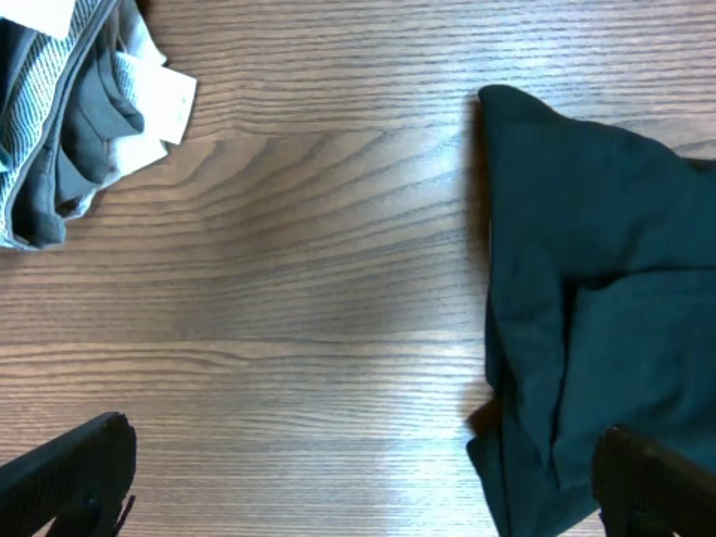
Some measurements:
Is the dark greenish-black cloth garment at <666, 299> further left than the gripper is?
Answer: No.
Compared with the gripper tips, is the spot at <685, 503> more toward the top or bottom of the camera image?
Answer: Bottom.
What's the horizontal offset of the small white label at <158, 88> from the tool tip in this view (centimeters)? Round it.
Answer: 11 cm to the left.
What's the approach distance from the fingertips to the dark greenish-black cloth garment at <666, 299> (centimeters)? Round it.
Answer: 16 cm.
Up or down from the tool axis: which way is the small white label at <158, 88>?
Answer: Up.
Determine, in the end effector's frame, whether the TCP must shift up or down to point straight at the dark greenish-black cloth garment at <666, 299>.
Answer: Down.
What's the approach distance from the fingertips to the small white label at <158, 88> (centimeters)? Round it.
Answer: 20 cm.
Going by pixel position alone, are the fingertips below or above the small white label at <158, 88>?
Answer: Below.
